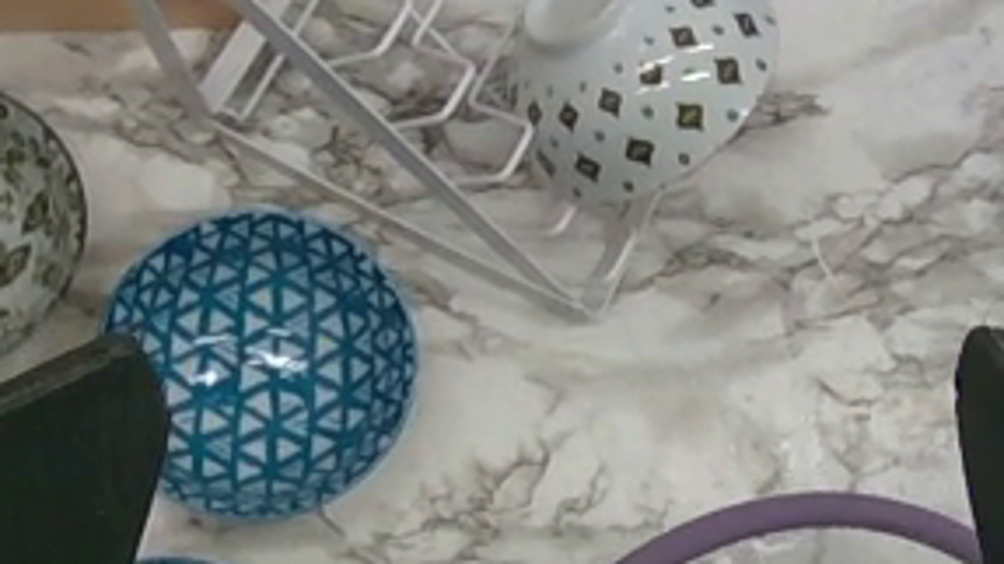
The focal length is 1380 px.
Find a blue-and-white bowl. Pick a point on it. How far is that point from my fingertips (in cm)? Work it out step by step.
Where the fingertips would meet: at (558, 357), depth ≈ 14.9 cm
Blue-and-white bowl: at (274, 324), depth ≈ 54.9 cm
Ahead = object depth − fingertip depth = 54.9 − 14.9 = 40.0 cm
Right of the fingertips ≈ -13.3 cm
Down from the fingertips ≈ 3.6 cm
Distance = √(ahead² + right² + down²) = √(40.0² + (-13.3)² + 3.6²) = 42.3 cm
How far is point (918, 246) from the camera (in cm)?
65.4
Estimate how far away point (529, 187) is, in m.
0.617
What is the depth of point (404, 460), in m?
0.563
